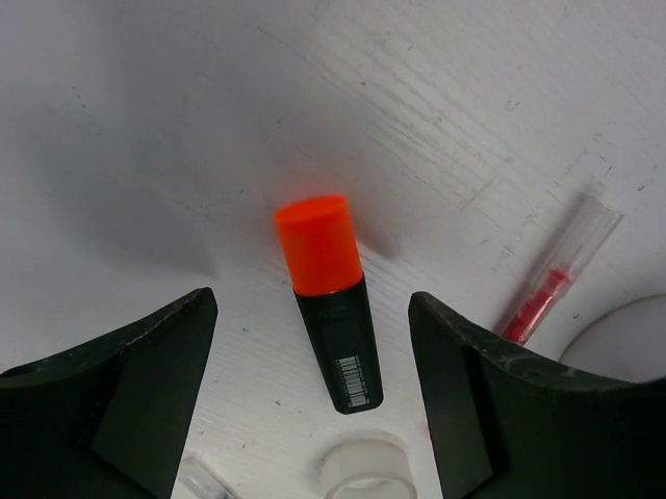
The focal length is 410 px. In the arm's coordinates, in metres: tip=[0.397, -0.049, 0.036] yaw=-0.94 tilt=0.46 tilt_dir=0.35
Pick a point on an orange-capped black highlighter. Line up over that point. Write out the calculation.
Orange-capped black highlighter: at (332, 301)
Where the gripper would land: (310, 296)
Gap right in the image ≈ 0.008 m
Gap up in the image ≈ -0.002 m
Image right, in the arm's axes = (cos(yaw), sin(yaw)) = (cos(-0.94), sin(-0.94)) = (0.590, -0.808)
Image up, in the arm's axes = (-sin(yaw), cos(yaw)) = (0.808, 0.590)
Move = gap right · image right + gap up · image up = 0.008 · (0.590, -0.808) + (-0.002) · (0.808, 0.590) = (0.003, -0.008) m
New position = tip + move = (0.397, -0.049) + (0.003, -0.008) = (0.400, -0.057) m
Distance to move = √(0.003² + (-0.008)²) = 0.009 m
Lined up before the move (within 0.02 m)? 0.009 < 0.02, so yes
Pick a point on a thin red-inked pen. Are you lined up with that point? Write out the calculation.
Thin red-inked pen: at (546, 286)
Where the gripper would land: (310, 296)
Gap right in the image ≈ 0.098 m
Gap up in the image ≈ -0.005 m (measured parallel to the ground, though from here the point appears above the landing spot)
Image right, in the arm's axes = (cos(yaw), sin(yaw)) = (cos(-0.94), sin(-0.94)) = (0.590, -0.808)
Image up, in the arm's axes = (-sin(yaw), cos(yaw)) = (0.808, 0.590)
Move = gap right · image right + gap up · image up = 0.098 · (0.590, -0.808) + (-0.005) · (0.808, 0.590) = (0.054, -0.082) m
New position = tip + move = (0.397, -0.049) + (0.054, -0.082) = (0.451, -0.131) m
Distance to move = √(0.054² + (-0.082)²) = 0.098 m
Lined up (within 0.02 m)? 0.098 ≥ 0.02, so no
